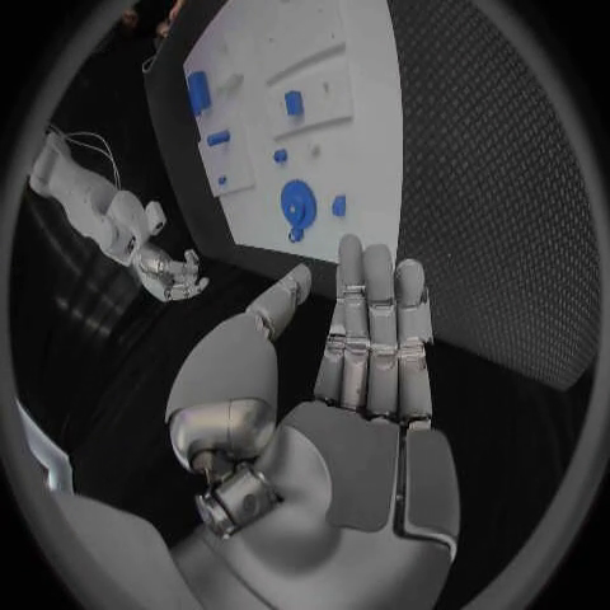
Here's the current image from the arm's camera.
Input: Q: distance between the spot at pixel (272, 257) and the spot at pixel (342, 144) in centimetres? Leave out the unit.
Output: 24.7
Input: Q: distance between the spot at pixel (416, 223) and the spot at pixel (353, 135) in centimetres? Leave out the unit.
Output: 10.7
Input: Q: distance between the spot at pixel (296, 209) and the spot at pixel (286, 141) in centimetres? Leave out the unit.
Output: 8.0
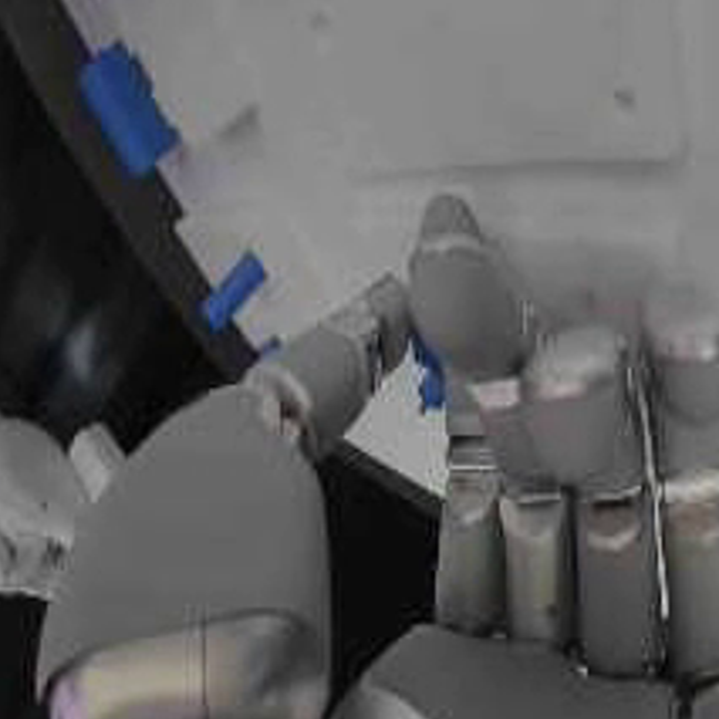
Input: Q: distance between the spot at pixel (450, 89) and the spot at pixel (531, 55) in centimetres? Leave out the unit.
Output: 2.4
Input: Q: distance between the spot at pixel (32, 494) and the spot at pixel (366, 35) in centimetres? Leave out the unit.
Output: 29.0
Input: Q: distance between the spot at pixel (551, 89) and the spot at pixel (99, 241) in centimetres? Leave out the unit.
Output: 72.5
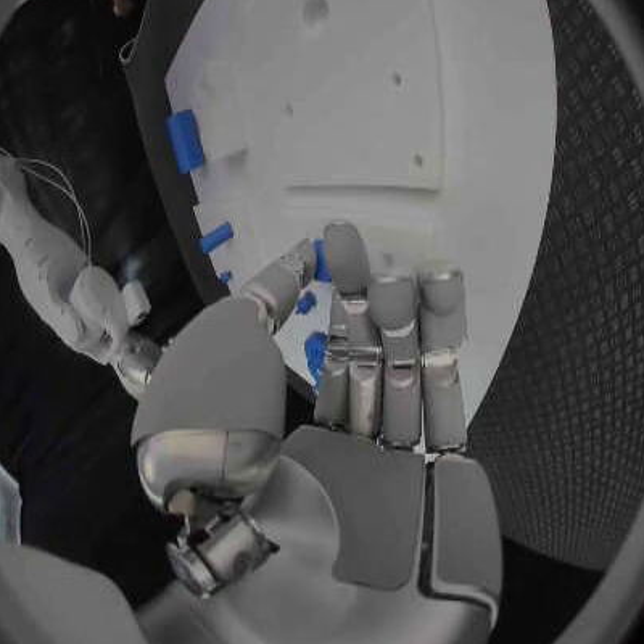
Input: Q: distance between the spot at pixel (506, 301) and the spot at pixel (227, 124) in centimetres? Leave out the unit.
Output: 21.6
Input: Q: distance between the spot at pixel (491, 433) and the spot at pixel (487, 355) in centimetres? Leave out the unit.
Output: 7.4
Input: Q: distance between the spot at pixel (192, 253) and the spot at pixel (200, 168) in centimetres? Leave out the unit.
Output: 30.8
